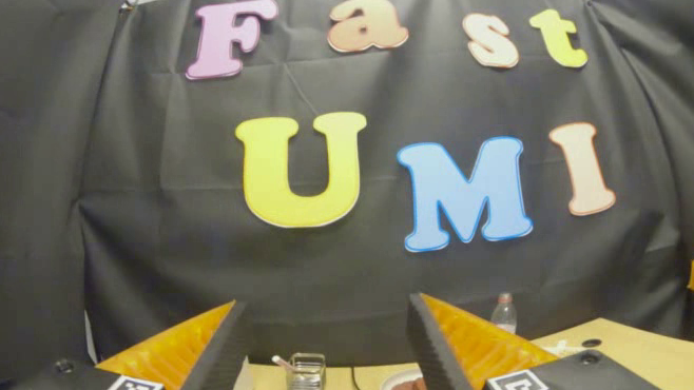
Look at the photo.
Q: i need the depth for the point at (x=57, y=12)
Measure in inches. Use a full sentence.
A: Seen from the camera, the point at (x=57, y=12) lies at a depth of 23.5 inches.
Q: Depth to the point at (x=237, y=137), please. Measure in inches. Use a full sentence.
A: The distance from the camera to the point at (x=237, y=137) is 34.9 inches.
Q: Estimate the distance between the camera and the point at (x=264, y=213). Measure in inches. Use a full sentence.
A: The depth at the point at (x=264, y=213) is 33.5 inches.
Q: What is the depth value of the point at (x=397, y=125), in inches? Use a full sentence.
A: The point at (x=397, y=125) has a depth from the camera of 35.8 inches.
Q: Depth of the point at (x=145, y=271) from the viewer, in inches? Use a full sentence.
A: The point at (x=145, y=271) is at a depth of 32.1 inches.
